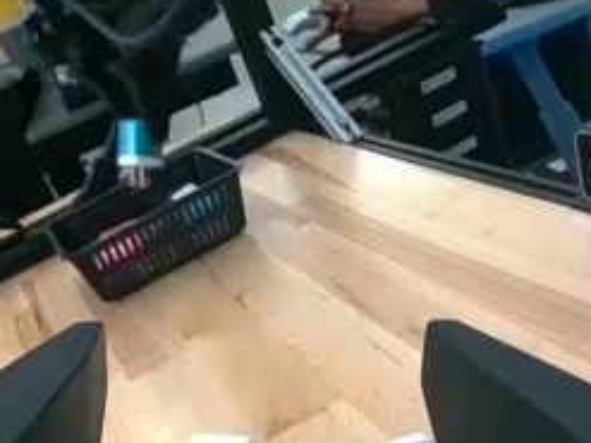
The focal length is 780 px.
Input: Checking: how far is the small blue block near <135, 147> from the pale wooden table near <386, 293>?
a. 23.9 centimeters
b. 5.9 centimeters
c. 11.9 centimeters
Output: a
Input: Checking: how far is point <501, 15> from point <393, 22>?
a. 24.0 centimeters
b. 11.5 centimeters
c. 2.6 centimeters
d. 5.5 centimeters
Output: b
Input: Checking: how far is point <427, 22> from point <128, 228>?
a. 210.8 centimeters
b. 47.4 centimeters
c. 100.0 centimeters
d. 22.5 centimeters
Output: b
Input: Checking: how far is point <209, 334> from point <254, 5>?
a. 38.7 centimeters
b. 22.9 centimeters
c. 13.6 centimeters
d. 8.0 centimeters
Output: a
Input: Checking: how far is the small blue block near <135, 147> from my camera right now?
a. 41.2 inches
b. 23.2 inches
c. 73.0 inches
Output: b
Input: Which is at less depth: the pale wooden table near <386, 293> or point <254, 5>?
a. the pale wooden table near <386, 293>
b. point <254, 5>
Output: a
